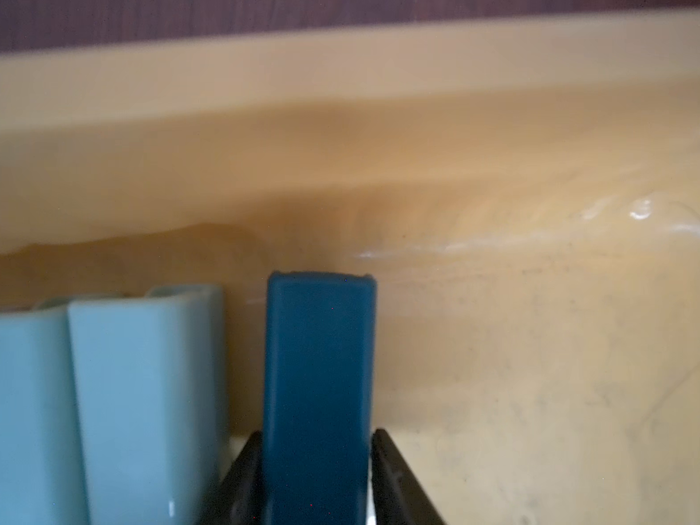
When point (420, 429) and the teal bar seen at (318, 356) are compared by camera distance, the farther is point (420, 429).
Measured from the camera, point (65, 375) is 7 cm away.
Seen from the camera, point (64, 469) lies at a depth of 7 cm.
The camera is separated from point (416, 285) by 11 cm.
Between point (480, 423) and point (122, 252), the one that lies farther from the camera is point (480, 423).
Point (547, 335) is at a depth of 12 cm.
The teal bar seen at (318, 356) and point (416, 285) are 5 cm apart.
